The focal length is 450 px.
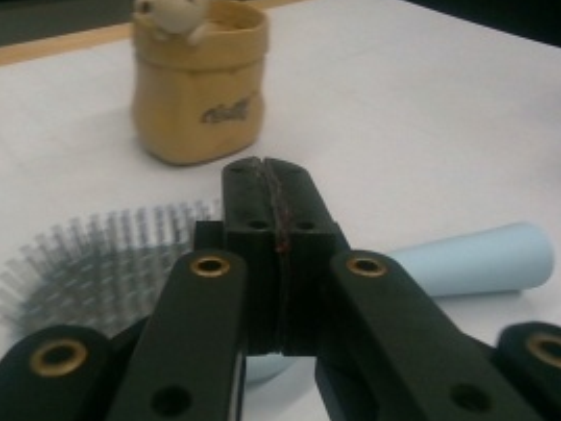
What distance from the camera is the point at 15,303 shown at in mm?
181

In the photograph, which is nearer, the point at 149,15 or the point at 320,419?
the point at 320,419

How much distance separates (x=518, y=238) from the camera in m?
0.208

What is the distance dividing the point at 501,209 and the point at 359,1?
430 mm

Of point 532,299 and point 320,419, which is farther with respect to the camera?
point 532,299

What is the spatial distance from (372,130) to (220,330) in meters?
0.291

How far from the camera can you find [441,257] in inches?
8.04

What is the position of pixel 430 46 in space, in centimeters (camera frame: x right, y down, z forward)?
(15.3, -16.8, 48.5)

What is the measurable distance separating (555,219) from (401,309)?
0.246 meters

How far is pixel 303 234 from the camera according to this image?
0.085 m

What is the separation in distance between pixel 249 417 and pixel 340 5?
55.0cm

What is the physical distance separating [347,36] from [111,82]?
0.259m

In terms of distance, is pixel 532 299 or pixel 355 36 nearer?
pixel 532 299

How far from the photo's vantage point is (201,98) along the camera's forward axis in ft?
0.807

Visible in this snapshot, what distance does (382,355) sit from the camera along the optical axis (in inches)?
2.34

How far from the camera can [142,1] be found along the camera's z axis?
21.2 cm

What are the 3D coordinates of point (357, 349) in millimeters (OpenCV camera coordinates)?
(11, 20, 67)

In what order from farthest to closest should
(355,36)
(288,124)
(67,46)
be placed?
(355,36) > (67,46) > (288,124)

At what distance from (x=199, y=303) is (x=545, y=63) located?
517mm

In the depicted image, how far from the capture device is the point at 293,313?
0.087 m

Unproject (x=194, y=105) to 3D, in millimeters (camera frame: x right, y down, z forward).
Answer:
(-47, -58, 247)

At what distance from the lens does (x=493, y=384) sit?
55 millimetres

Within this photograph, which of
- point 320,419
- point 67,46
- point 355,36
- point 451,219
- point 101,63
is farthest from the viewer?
point 355,36
